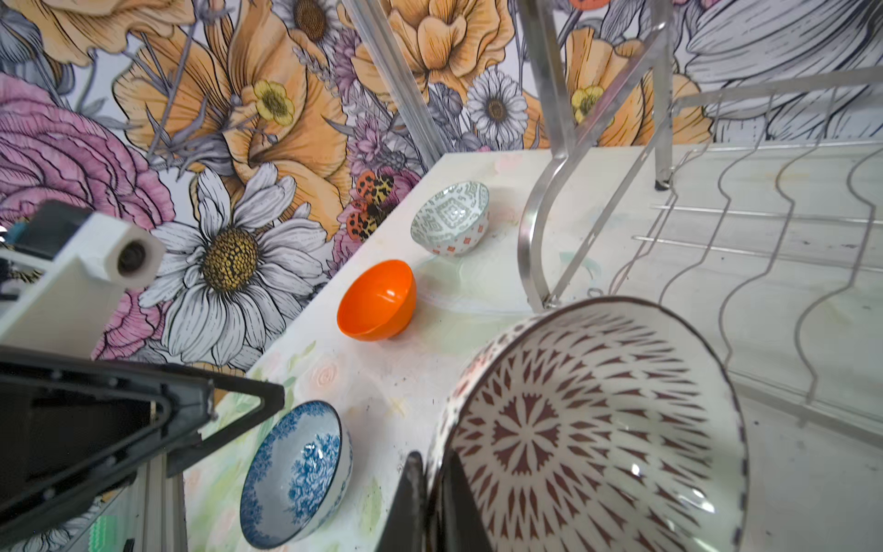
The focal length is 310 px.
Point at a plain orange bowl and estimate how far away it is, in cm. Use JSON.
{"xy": [375, 311], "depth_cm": 42.2}
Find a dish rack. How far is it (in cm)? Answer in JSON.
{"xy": [746, 246], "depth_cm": 26.5}
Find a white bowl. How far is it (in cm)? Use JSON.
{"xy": [452, 204], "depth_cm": 46.8}
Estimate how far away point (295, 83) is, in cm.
52.2
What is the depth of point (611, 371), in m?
0.130
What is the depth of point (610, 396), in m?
0.135
